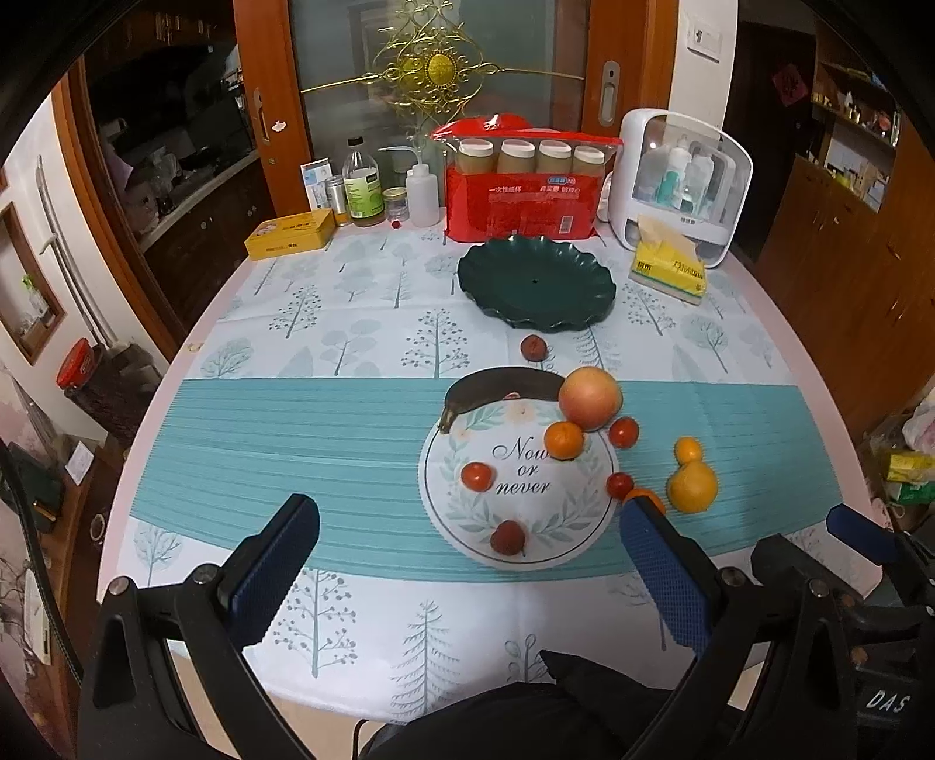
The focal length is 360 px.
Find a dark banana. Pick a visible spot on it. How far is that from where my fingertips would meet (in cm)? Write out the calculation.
Where the fingertips would meet: pixel (464, 490), depth ~ 13.1 cm
Dark banana: pixel (497, 389), depth ~ 38.4 cm
Ahead = object depth - fingertip depth = 38.4 - 13.1 = 25.3 cm
Right of the fingertips ~ 3.5 cm
Down from the fingertips ~ -4.2 cm
Distance = sqrt(ahead**2 + right**2 + down**2) = sqrt(25.3**2 + 3.5**2 + (-4.2)**2) = 25.9 cm
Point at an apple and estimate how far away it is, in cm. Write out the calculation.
Position in the image: (589, 399)
Edge pixels: (573, 423), (607, 372)
Apparent size = sqrt((607 - 573)**2 + (423 - 372)**2) = 61 px
Physical size ~ 6.1 cm
Distance from the camera = focal length * physical size / apparent size = 360 * 6.1 / 61 = 36.0 cm
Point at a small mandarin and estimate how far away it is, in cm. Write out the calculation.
Position in the image: (563, 440)
Edge pixels: (544, 440), (585, 440)
Apparent size = 585 - 544 = 41 px
Physical size ~ 4.1 cm
Distance from the camera = focal length * physical size / apparent size = 360 * 4.1 / 41 = 36.0 cm
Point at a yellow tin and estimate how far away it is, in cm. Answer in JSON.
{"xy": [290, 234], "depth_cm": 60.0}
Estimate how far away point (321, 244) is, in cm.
62.6
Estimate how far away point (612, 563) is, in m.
0.288
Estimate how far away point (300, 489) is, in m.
0.336
